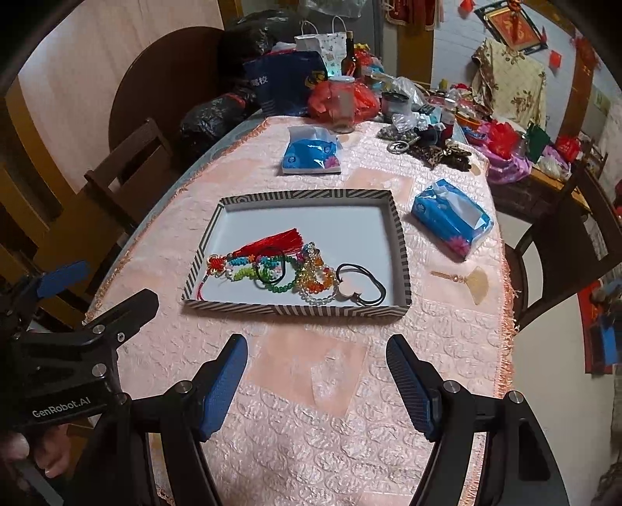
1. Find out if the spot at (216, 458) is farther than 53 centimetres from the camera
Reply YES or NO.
NO
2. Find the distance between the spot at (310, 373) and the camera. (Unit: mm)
288 millimetres
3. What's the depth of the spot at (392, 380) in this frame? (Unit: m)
0.271 metres
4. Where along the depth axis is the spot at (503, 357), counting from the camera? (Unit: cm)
25.5 centimetres
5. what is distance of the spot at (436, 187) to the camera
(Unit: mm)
369 millimetres
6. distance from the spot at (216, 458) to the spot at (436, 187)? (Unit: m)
0.549 metres
